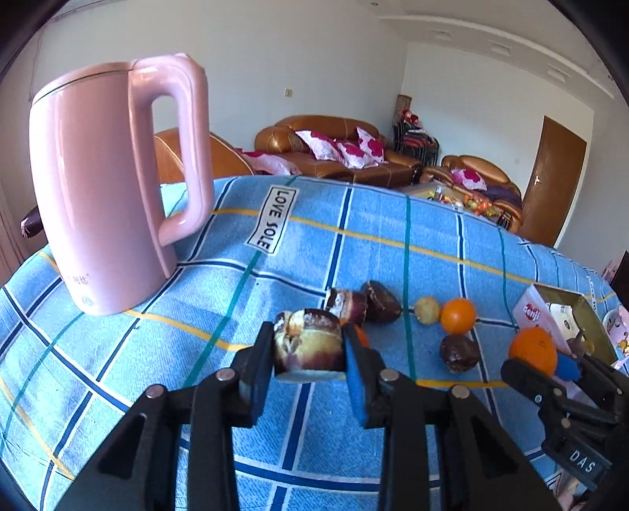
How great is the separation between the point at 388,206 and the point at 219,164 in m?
0.786

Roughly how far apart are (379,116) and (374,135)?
2.328 feet

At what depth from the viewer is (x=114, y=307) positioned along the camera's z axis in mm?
168

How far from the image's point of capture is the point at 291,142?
2013 mm

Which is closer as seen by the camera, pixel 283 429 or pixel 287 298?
pixel 283 429

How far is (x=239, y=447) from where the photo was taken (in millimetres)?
105

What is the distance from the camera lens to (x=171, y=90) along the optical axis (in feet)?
0.394

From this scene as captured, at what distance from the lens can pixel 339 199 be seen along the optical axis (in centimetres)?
28.2

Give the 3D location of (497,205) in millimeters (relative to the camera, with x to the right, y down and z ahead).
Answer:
(2391, -795, 2250)

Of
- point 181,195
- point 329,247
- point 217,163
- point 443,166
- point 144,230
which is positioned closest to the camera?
point 144,230

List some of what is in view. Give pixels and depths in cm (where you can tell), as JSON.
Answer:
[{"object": "blue checked cloth", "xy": [354, 244], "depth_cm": 25.6}, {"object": "tall pink kettle", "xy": [102, 197]}, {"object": "door", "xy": [558, 177]}]

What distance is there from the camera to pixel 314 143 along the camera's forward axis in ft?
6.434

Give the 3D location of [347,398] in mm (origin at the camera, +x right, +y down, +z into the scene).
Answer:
(27, 87, 143)

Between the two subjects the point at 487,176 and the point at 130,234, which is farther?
the point at 487,176

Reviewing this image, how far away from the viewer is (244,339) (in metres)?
0.168

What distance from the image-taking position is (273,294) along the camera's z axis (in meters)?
0.204

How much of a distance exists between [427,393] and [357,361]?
0.095 feet

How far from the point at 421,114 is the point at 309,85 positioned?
7.562 ft
